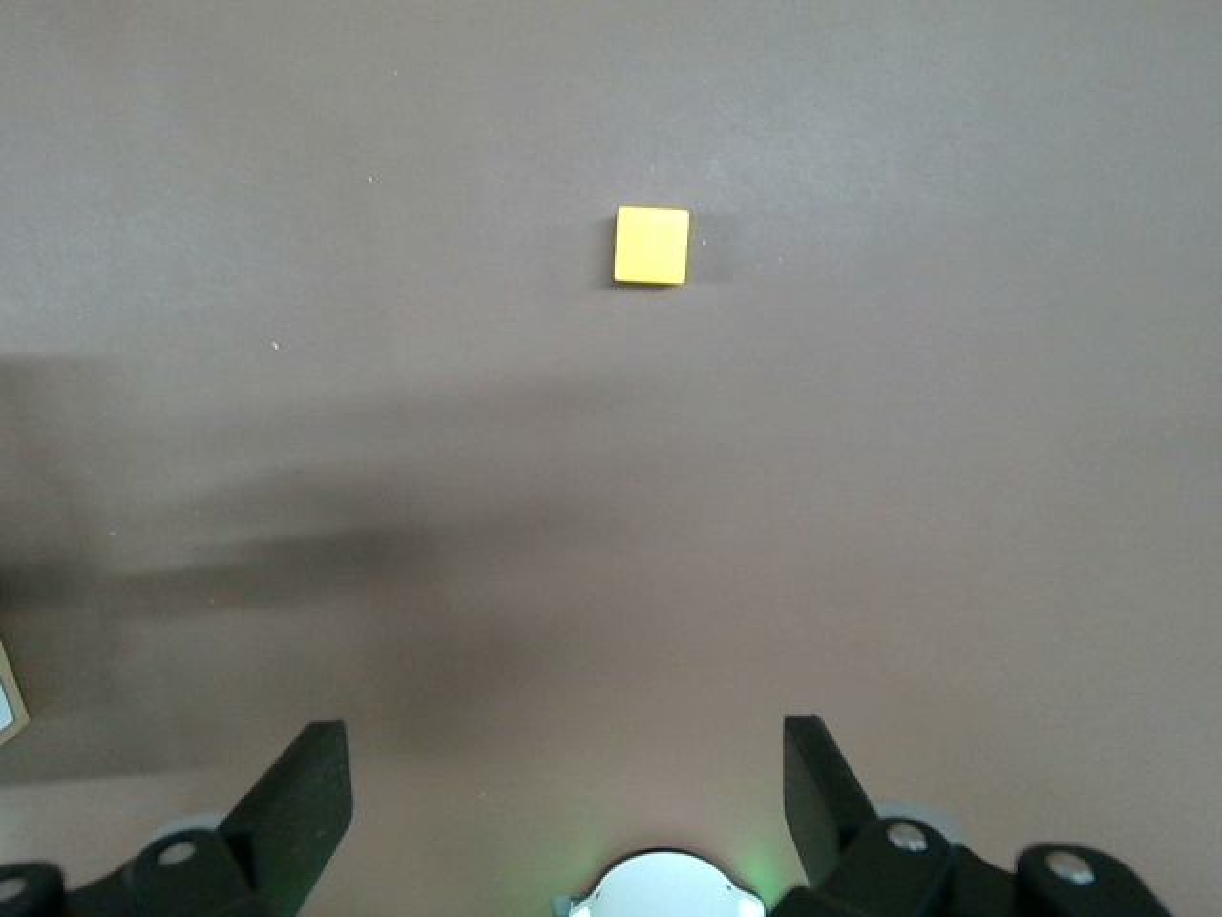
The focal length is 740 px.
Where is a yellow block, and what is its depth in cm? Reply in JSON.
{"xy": [652, 234], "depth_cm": 53.3}
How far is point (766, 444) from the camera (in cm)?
59.7
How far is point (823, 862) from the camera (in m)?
0.123
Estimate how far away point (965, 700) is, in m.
0.650
